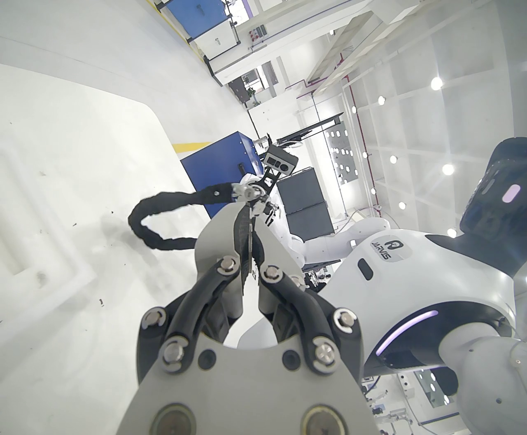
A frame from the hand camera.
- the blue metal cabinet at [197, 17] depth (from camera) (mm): 3286
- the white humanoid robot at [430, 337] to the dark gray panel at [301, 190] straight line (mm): 3785
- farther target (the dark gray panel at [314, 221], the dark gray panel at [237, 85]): dark gray panel at [237, 85]
